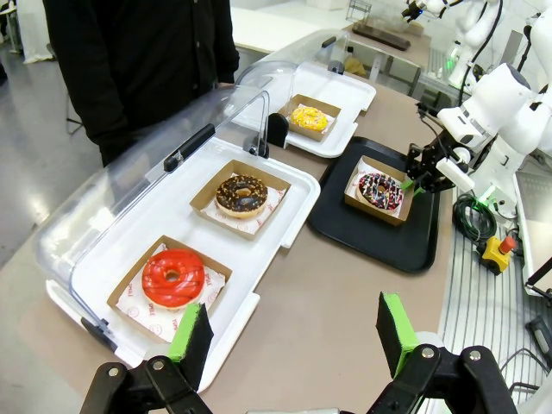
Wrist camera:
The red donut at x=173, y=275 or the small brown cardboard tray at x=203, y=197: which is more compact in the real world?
red donut

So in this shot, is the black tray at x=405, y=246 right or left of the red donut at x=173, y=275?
right

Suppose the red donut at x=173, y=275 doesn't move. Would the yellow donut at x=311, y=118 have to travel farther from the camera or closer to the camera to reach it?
closer

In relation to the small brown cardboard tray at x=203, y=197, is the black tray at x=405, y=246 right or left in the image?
right

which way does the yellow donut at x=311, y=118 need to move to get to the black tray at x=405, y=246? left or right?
right

